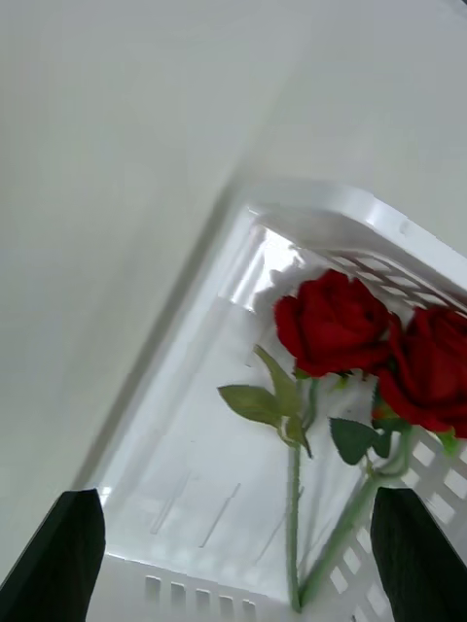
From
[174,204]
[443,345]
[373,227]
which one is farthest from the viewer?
[174,204]

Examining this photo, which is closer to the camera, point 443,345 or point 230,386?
point 443,345

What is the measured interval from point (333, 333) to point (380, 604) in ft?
0.820

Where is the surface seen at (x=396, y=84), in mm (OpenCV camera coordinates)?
(126, -172, 285)

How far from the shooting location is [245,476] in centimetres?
33.7

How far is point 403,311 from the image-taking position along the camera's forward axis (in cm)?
28.5

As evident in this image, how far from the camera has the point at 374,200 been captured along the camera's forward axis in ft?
0.580

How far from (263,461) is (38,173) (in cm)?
28.7

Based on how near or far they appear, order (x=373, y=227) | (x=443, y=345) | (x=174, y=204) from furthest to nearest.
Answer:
(x=174, y=204), (x=443, y=345), (x=373, y=227)

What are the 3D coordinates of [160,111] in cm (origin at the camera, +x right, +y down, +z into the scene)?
(-4.7, -13.8, 26.1)

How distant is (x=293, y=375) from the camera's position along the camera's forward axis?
12.29 inches

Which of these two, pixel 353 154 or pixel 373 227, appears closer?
pixel 373 227

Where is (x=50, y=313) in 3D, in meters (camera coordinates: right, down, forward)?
(-0.132, 0.001, 0.281)

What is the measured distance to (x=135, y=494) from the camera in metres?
0.322

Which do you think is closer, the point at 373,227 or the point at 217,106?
the point at 373,227

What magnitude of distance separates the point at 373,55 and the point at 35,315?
312 mm

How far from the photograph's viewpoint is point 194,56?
256 mm

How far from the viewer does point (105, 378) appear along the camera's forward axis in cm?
30.1

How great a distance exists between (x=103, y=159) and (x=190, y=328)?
13.4cm

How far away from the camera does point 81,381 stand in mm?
298

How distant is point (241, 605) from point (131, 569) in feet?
0.371

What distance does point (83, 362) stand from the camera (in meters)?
0.295

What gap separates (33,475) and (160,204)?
242 millimetres
